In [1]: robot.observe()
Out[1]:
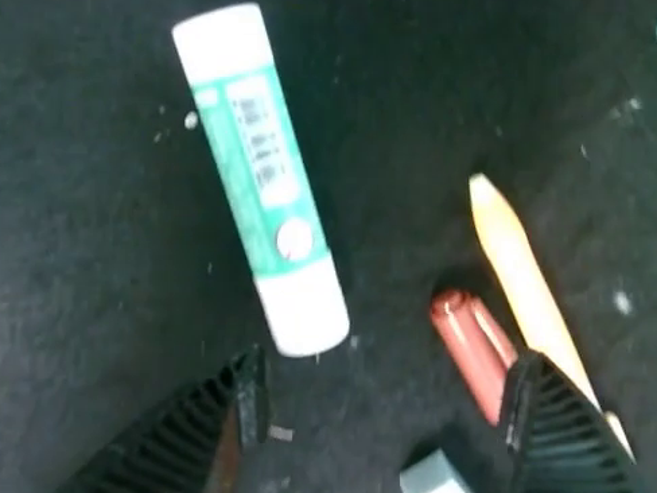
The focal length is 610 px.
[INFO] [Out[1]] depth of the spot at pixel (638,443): 19.3 cm
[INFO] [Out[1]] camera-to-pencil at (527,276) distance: 16.5 cm
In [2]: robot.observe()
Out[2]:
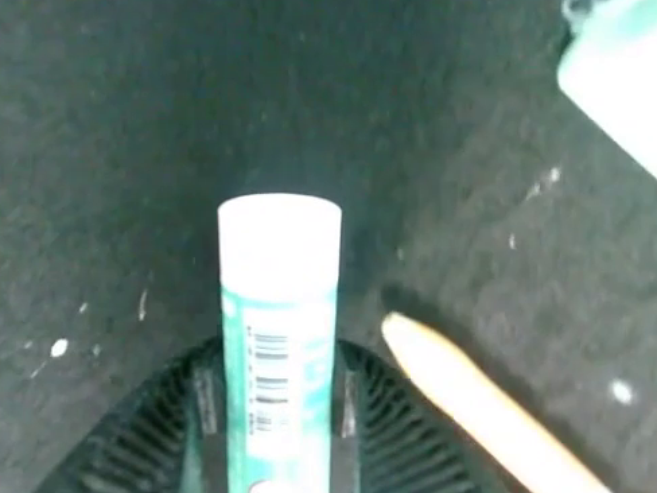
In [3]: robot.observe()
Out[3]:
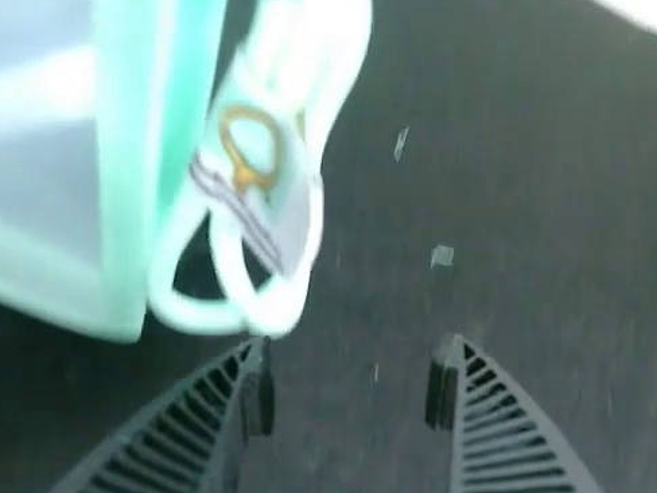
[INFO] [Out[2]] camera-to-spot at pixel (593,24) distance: 11.8 cm
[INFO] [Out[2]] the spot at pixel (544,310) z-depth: 13.8 cm
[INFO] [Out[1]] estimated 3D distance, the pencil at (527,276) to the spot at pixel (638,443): 7.6 cm
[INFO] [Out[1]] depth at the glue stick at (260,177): 14.6 cm
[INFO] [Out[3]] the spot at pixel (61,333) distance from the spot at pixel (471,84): 20.5 cm
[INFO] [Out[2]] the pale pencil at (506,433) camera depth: 13.7 cm
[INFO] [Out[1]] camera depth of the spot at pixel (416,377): 18.0 cm
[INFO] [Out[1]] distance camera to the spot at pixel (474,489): 19.3 cm
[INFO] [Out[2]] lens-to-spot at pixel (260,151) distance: 12.5 cm
